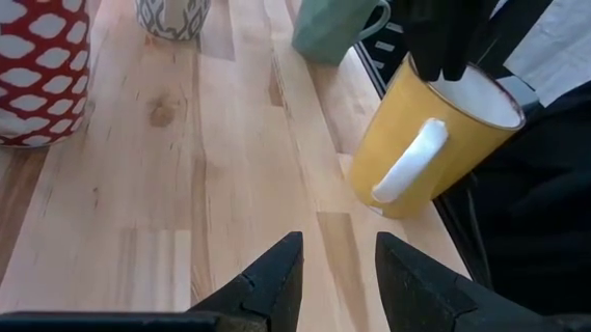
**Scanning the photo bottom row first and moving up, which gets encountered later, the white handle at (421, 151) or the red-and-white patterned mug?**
The red-and-white patterned mug

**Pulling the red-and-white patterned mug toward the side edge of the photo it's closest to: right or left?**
Left

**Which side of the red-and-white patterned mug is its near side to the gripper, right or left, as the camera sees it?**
Right

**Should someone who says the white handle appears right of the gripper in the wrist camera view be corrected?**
No

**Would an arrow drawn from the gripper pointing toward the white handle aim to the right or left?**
Right

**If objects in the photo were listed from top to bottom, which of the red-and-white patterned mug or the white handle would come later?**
The white handle

